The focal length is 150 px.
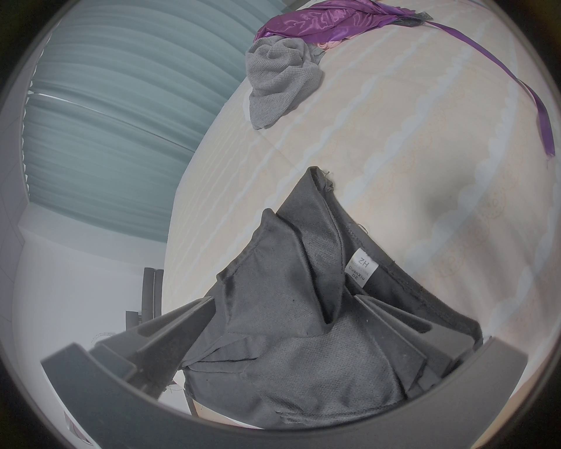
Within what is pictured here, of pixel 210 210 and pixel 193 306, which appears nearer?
pixel 193 306

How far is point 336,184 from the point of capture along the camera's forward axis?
142 millimetres

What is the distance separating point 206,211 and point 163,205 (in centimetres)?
174.0

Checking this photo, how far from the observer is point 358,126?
13.5 centimetres

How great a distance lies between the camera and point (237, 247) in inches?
9.18

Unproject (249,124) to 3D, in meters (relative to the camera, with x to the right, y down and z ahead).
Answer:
(-0.079, -0.258, 0.346)

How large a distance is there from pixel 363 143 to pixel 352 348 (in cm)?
18.0

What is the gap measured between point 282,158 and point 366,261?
0.175 m

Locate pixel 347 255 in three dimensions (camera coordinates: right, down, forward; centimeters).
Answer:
(5.4, 2.4, 11.3)

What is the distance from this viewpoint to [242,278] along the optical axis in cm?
19.3

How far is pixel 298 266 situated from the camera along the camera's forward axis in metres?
0.136

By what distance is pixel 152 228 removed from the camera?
1798 millimetres

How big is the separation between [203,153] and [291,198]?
787 millimetres

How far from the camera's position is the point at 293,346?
0.119 meters

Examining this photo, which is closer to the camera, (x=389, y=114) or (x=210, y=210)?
(x=389, y=114)

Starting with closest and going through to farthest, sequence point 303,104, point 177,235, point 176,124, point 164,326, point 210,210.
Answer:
1. point 164,326
2. point 303,104
3. point 210,210
4. point 177,235
5. point 176,124

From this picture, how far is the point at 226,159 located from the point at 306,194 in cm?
33.6

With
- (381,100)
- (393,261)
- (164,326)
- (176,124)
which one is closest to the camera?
(164,326)

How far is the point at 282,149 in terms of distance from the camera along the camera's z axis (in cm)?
21.6

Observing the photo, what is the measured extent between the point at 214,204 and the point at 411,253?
1.243 feet

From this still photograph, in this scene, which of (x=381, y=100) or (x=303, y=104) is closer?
(x=381, y=100)

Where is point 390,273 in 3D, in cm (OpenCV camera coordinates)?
(8.0, 3.5, 9.1)

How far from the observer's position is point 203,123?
1.097m
